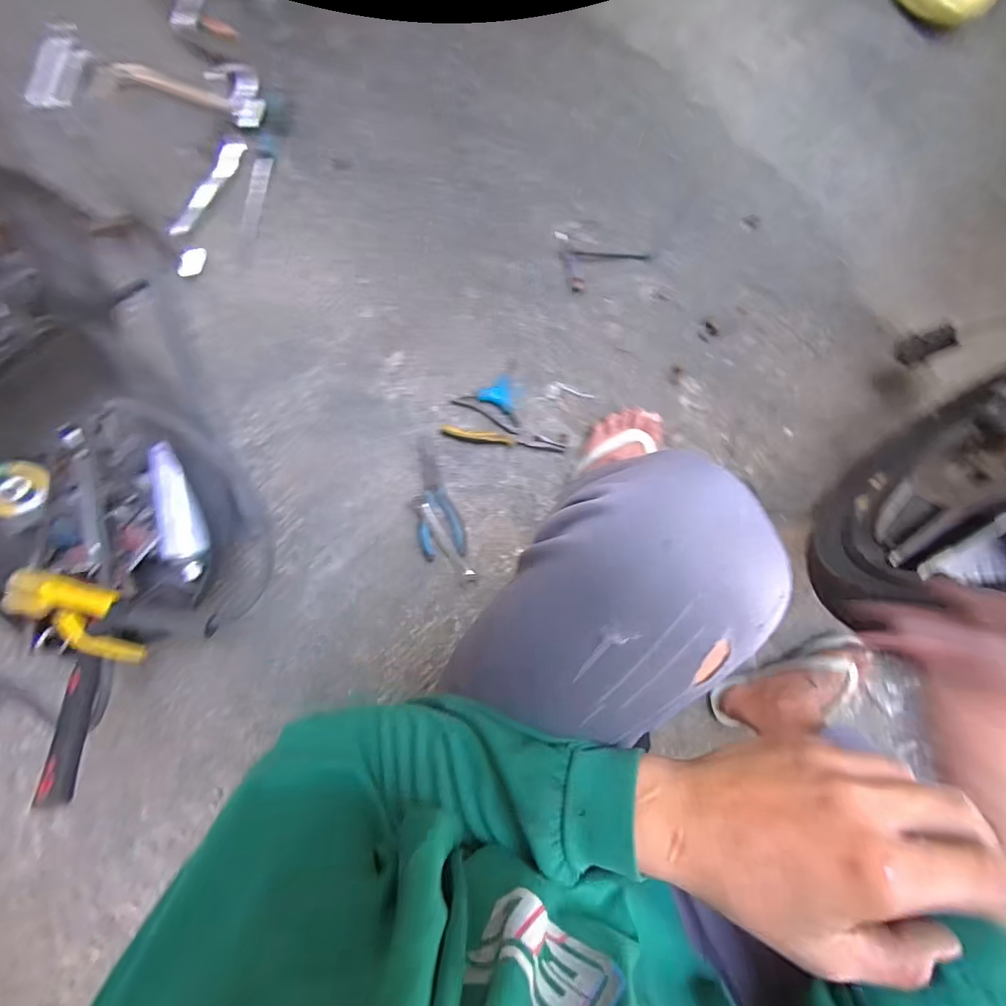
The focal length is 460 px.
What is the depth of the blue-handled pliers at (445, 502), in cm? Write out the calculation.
Edge pixels: (419, 442), (434, 559)
Physical size across the line of sight ≈ 18.8 cm
Size in pixels = √((434 − 419)² + (559 − 442)²) = 118 px
Distance = focal length × physical size / size in pixels = 460 × 18.8 / 118 = 73.3 cm
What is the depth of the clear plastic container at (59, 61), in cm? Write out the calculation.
Edge pixels: (74, 25), (37, 109)
Physical size across the line of sight ≈ 10.1 cm
Size in pixels = √((74 − 37)² + (109 − 25)²) = 92 px
Distance = focal length × physical size / size in pixels = 460 × 10.1 / 92 = 50.5 cm
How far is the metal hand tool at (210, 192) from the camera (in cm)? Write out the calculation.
Edge pixels: (241, 140), (179, 238)
Physical size across the line of sight ≈ 16.8 cm
Size in pixels = √((241 − 179)² + (238 − 140)²) = 116 px
Distance = focal length × physical size / size in pixels = 460 × 16.8 / 116 = 66.6 cm
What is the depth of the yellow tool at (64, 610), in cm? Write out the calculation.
Edge pixels: (0, 601), (147, 649)
Physical size across the line of sight ≈ 20.0 cm
Size in pixels = √((147 − 0)² + (649 − 601)²) = 155 px
Distance = focal length × physical size / size in pixels = 460 × 20.0 / 155 = 59.4 cm
